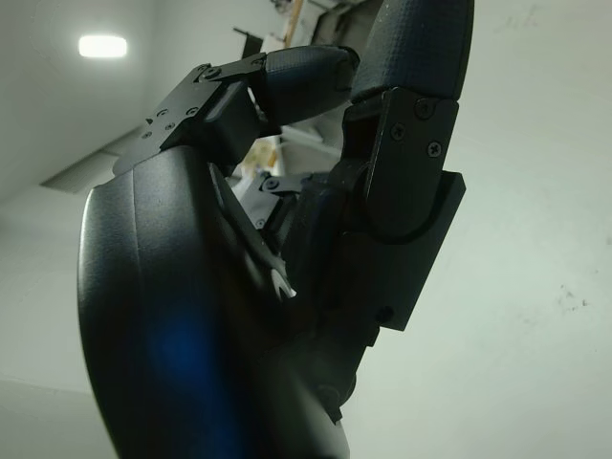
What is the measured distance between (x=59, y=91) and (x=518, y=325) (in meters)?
1.927

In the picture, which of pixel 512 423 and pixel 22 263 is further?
pixel 22 263

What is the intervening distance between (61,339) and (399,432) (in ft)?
3.965

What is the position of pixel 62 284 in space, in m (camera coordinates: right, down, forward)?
(-0.953, 0.252, 1.136)

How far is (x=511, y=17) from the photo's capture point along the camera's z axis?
226mm

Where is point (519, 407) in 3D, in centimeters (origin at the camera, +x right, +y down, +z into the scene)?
(13.8, 11.6, 17.4)

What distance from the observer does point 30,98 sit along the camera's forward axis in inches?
50.36

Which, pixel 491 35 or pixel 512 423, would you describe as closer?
pixel 512 423

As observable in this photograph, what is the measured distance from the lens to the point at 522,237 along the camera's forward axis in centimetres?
19.2

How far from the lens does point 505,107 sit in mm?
220

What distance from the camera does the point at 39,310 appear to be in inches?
41.26

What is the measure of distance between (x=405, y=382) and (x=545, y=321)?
0.465 feet

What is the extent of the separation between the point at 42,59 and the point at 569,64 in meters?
1.820

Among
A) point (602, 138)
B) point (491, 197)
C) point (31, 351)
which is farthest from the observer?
point (31, 351)

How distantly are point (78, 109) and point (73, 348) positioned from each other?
124.5 cm

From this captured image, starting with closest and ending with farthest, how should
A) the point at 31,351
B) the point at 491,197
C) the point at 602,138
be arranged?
the point at 602,138 < the point at 491,197 < the point at 31,351

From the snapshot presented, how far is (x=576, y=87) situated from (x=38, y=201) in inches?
75.29

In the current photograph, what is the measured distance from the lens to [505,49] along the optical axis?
228 mm

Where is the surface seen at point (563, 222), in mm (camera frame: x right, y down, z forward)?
(161, 0, 170)

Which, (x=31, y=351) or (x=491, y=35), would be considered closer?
(x=491, y=35)

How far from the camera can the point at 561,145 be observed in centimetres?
17.7

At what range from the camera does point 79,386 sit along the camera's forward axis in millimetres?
912

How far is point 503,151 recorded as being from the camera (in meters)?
0.216
